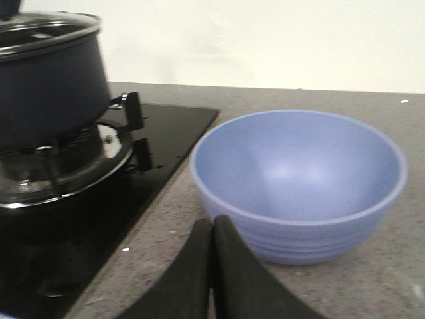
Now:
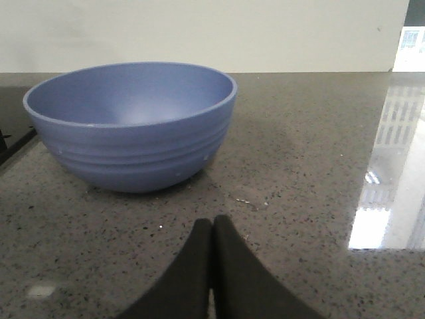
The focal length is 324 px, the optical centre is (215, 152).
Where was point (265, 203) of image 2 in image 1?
[422, 298]
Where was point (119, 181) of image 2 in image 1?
[270, 259]
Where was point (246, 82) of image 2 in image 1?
[390, 107]
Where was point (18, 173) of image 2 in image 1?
[170, 208]
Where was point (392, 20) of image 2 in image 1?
out of view
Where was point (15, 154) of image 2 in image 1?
[166, 185]
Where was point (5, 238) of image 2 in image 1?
hidden
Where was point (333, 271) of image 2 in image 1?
out of view
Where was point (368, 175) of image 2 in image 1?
out of view
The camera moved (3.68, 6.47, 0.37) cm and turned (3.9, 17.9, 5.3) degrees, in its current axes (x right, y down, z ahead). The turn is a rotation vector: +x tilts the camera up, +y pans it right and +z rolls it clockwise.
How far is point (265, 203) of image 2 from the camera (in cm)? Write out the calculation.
Match in image 1: (422, 298)
Lens distortion: small
Without the rotation = (422, 298) rotated by (-3.9, -17.9, -5.3) degrees = (315, 290)
Shift in y = 290 − 203 = 87 px
Pixels from centre = 290 − 152 = 138 px
Depth = (focal length × move down − pixels from centre × move ahead) ÷ shift = (324 × 6.47 − 138 × 0.37) ÷ 87 = (2096.28 − 51.06) ÷ 87 = 2045.22 ÷ 87 = 23.5 cm
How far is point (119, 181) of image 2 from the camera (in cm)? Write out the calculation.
Match in image 1: (270, 259)
Lens distortion: small
Without the rotation = (270, 259) rotated by (-3.9, -17.9, -5.3) degrees = (179, 282)
Shift in y = 282 − 181 = 101 px
Pixels from centre = 282 − 152 = 130 px
Depth = (focal length × move down − pixels from centre × move ahead) ÷ shift = (324 × 6.47 − 130 × 0.37) ÷ 101 = (2096.28 − 48.1) ÷ 101 = 2048.18 ÷ 101 = 20.3 cm
